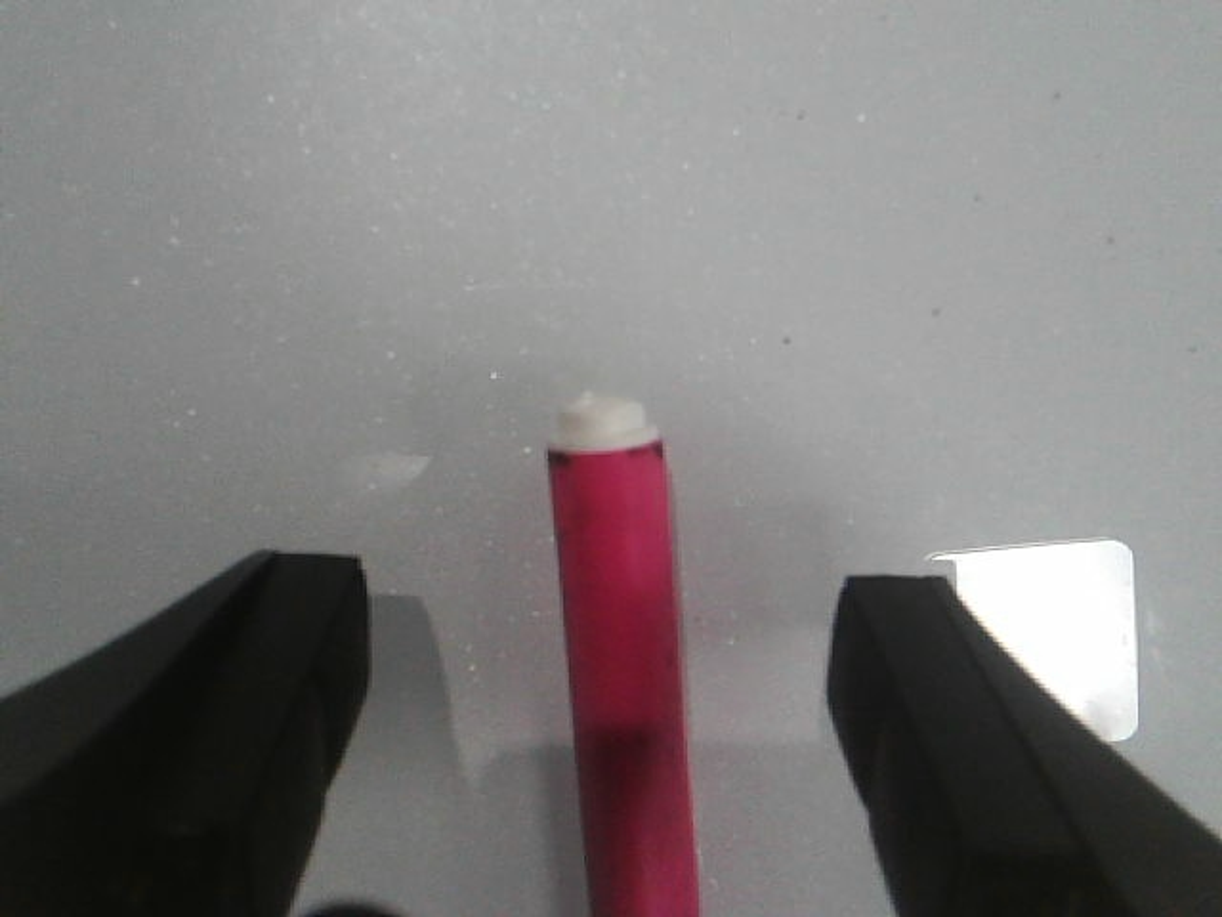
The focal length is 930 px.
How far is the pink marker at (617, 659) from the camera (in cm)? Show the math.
Physical span ≈ 1.5 cm
Endpoints: (568, 664), (680, 653)
Span in pixels = √((680 - 568)² + (664 - 653)²) = 113 px
Depth = focal length · physical span / span in pixels = 930 · 1.5 / 113 = 12.3 cm
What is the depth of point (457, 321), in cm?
12.9
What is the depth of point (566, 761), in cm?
13.4
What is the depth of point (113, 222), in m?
0.128
